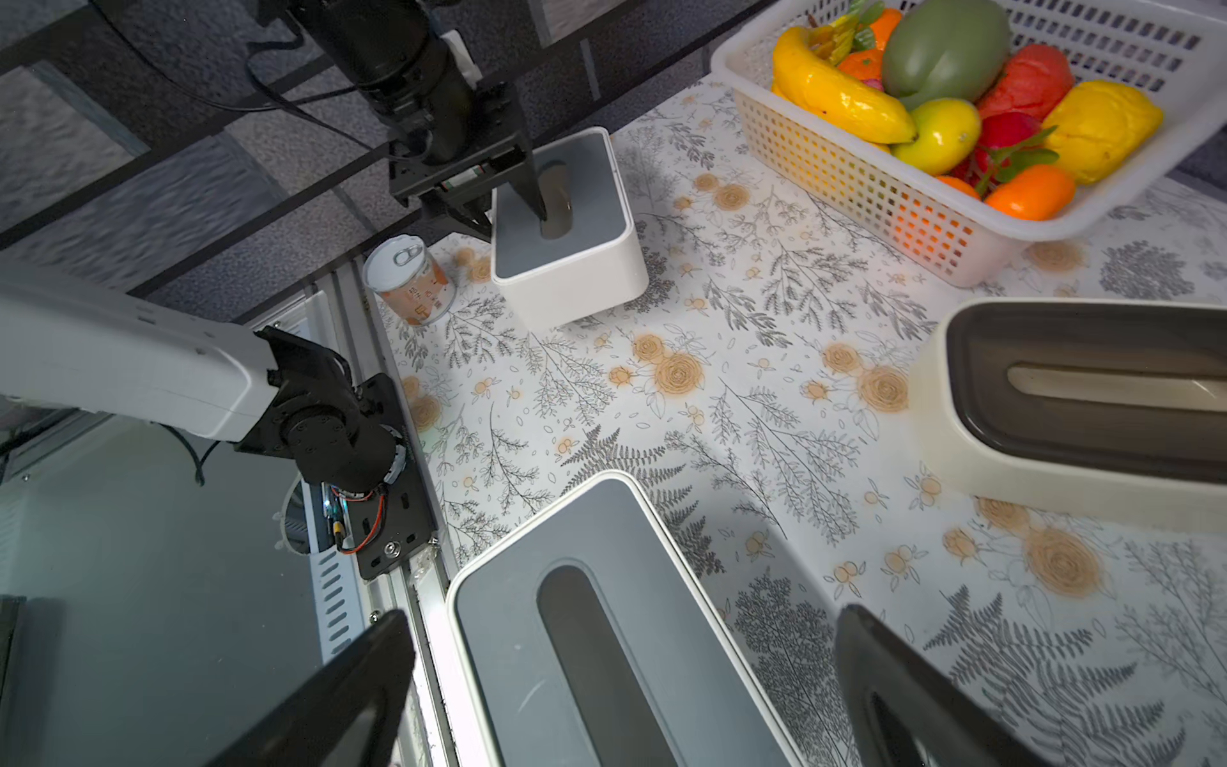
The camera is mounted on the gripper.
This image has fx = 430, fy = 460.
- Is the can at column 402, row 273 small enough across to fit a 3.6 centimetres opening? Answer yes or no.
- No.
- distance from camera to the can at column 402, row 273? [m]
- The depth is 0.466 metres.
